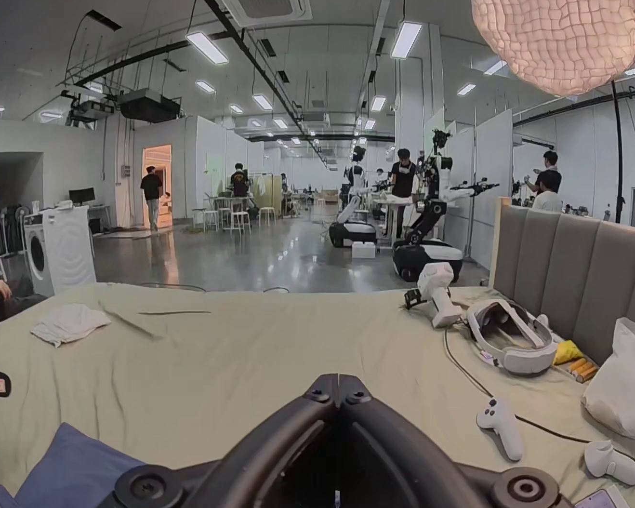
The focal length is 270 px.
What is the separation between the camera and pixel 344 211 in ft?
13.414

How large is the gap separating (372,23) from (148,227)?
7.311 meters

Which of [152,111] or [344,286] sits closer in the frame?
[344,286]

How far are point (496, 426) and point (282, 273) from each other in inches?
108.96

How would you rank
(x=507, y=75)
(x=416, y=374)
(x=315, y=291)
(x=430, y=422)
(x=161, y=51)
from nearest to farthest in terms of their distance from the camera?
(x=430, y=422) < (x=416, y=374) < (x=315, y=291) < (x=161, y=51) < (x=507, y=75)

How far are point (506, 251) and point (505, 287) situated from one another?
0.142 m

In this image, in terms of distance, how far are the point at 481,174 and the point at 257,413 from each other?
333.1cm

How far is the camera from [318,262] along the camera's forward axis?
337.6cm

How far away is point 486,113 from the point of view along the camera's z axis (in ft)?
19.379

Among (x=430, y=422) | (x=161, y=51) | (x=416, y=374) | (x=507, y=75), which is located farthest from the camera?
(x=507, y=75)

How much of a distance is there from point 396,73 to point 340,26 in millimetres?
1717

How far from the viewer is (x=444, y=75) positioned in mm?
5373

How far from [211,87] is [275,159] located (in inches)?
108.81

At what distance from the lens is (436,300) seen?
0.766 meters

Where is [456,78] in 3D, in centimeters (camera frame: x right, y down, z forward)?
(342.5, -448.6, 539.4)

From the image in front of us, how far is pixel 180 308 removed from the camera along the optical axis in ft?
2.852

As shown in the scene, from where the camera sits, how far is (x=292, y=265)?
330.6 cm

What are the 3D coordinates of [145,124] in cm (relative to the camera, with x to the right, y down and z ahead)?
(-492.4, -362.2, 622.5)

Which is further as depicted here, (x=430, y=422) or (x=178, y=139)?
(x=178, y=139)

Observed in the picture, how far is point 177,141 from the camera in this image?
6.368 meters

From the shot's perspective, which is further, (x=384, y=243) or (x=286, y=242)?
(x=286, y=242)

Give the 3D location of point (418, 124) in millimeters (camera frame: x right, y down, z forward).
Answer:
(2164, -2845, 5267)

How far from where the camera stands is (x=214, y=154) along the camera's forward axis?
22.877ft
